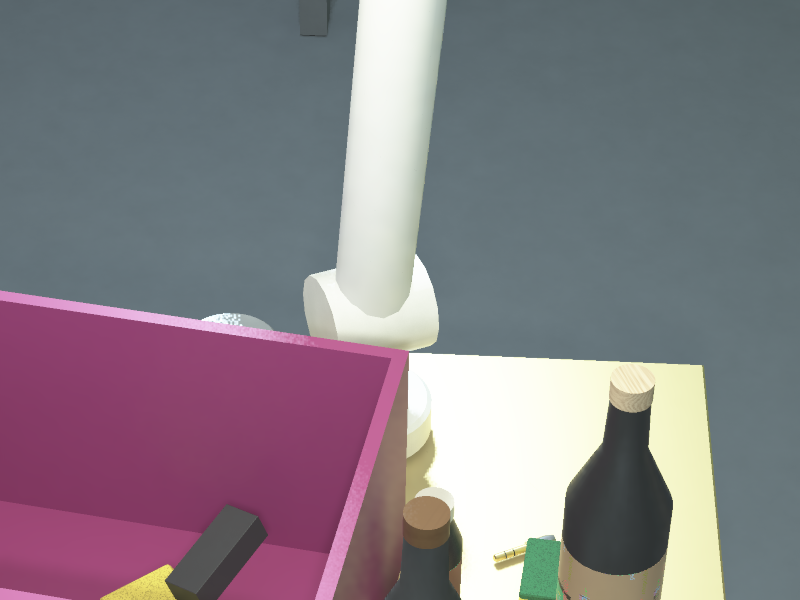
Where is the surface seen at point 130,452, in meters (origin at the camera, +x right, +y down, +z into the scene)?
(-0.212, 0.120, 1.724)

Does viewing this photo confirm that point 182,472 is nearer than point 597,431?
Yes

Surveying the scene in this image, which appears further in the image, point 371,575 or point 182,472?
point 182,472

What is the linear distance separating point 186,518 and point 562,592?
339 mm

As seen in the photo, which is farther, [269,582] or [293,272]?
[293,272]

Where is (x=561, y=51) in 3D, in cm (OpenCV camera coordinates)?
(26.4, -40.6, 357.4)

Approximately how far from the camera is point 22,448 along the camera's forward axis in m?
1.75

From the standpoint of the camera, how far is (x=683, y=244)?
10.452ft

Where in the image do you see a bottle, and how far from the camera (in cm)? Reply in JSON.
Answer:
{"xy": [618, 505], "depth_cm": 150.8}

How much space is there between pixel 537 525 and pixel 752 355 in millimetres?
1275

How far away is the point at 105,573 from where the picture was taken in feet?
5.68

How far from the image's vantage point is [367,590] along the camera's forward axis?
62.01 inches

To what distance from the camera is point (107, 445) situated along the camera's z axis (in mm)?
1724

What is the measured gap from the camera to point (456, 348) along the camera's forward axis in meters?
3.00

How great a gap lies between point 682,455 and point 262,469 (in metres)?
0.38

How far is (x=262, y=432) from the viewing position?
168.1cm

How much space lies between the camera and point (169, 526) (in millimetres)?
1769

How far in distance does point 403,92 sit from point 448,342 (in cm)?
145.8
